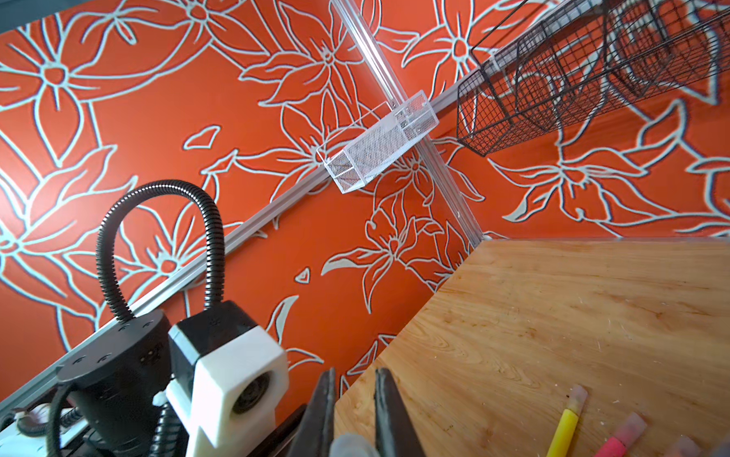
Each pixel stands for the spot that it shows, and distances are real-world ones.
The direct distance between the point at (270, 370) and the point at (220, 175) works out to 58.6cm.
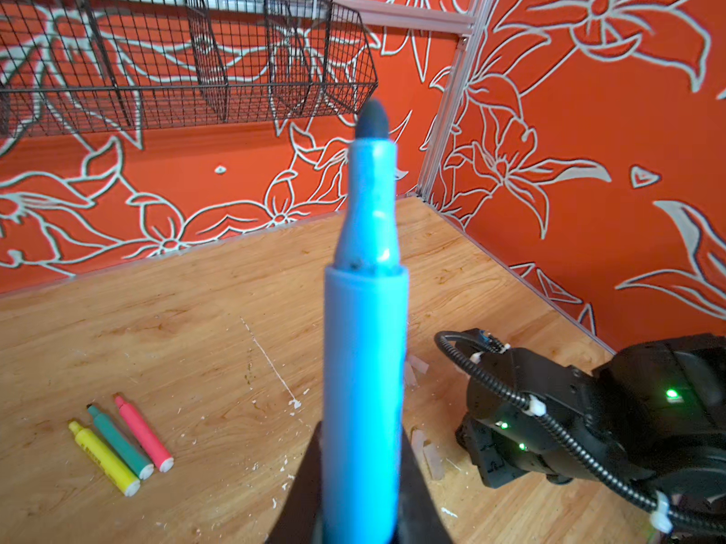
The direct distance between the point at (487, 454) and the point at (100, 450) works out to 42.6cm.
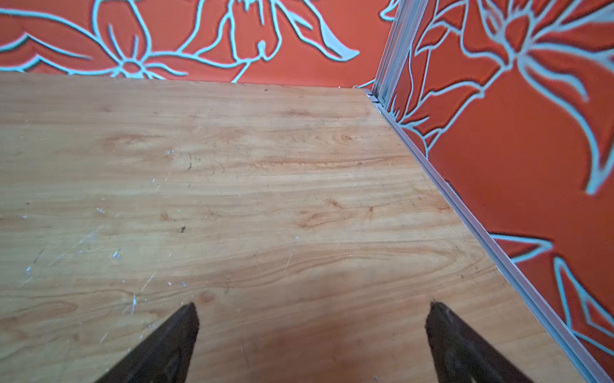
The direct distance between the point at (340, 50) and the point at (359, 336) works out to 43.7cm.
